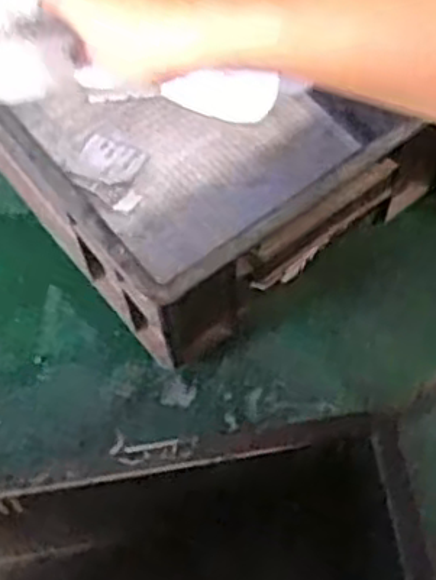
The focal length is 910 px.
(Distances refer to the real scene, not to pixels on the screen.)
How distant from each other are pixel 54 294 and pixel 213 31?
0.937 ft

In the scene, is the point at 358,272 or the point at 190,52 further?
the point at 358,272

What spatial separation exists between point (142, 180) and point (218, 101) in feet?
0.69

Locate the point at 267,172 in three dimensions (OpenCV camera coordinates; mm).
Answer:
(37, -87, 675)

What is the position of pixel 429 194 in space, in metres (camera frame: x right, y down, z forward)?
(0.154, -0.070, 0.659)

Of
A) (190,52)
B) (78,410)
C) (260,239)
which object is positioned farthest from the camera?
(78,410)

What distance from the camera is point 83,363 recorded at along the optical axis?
62.4cm

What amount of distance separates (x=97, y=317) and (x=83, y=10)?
0.801ft

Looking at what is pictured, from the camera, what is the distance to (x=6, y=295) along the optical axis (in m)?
0.65

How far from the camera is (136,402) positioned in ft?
2.00

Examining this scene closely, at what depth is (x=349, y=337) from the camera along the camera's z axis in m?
0.63

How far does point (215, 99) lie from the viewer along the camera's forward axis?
0.48 metres

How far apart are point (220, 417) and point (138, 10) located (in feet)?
0.92

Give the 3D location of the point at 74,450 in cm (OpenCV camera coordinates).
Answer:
(-9.4, 10.6, 60.0)

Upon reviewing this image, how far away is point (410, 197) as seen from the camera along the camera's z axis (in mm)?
661

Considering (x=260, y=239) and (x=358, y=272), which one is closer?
(x=260, y=239)

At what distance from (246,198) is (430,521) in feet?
0.86

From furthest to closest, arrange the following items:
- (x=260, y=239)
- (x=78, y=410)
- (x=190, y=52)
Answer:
1. (x=78, y=410)
2. (x=260, y=239)
3. (x=190, y=52)

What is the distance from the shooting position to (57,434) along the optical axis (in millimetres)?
605

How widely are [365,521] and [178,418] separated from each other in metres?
0.15

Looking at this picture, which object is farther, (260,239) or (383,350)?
(383,350)

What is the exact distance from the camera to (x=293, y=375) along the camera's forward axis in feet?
2.02

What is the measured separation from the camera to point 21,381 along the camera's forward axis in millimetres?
626
